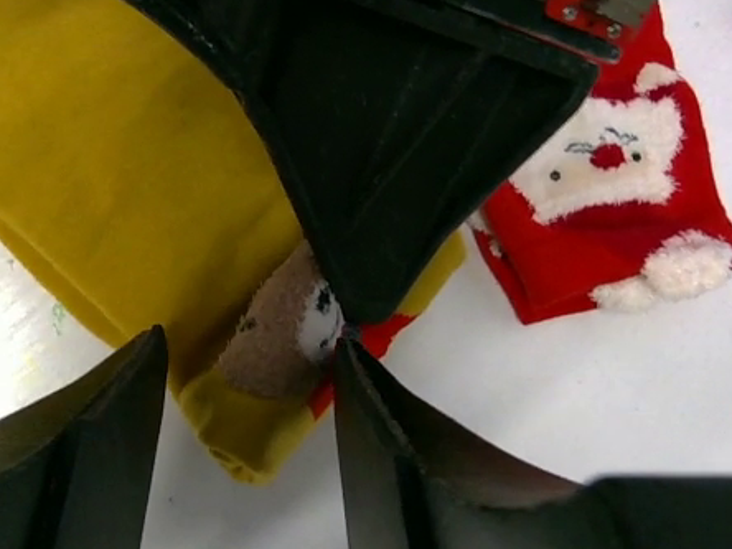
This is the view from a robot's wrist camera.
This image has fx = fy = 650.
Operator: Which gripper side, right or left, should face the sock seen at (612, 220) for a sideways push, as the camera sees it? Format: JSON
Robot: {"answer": "right"}
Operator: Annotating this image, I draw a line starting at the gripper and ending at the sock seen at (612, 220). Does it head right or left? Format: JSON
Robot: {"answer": "right"}
